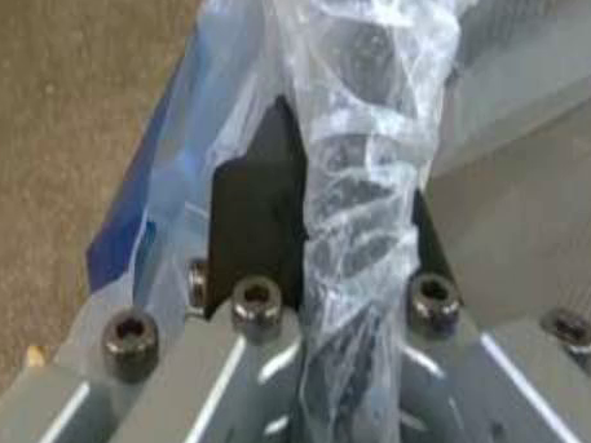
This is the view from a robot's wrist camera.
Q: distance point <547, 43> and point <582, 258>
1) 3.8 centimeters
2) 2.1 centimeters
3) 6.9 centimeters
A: 3)
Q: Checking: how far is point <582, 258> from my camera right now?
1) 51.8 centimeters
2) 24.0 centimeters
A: 2)
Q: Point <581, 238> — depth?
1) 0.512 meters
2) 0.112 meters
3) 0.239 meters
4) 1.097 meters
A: 3)
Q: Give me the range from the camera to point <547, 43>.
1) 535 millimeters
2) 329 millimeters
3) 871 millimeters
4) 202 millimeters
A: 4)
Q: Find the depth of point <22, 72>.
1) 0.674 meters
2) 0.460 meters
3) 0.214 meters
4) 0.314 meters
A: 2)
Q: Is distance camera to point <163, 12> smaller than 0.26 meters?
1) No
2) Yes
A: 1)
